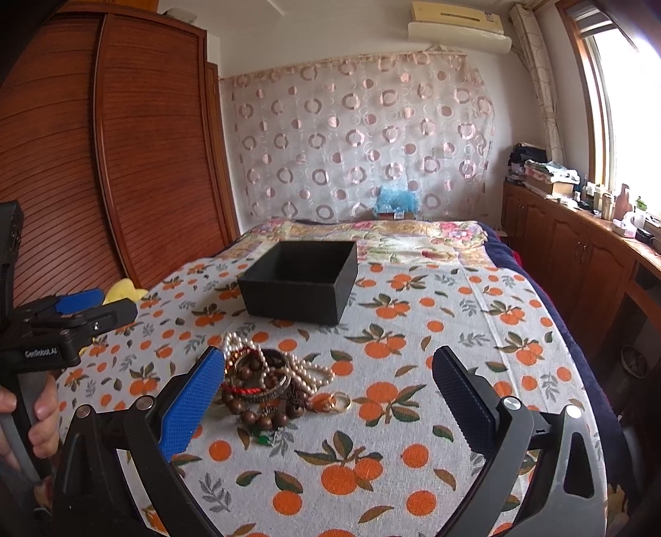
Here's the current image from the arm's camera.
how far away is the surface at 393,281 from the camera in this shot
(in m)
0.369 m.
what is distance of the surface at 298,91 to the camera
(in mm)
1712 mm.
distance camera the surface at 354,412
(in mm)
194 mm.
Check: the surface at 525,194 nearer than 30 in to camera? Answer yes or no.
No.
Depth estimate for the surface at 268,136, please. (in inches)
77.0 in.
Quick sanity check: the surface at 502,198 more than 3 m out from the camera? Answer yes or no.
No.
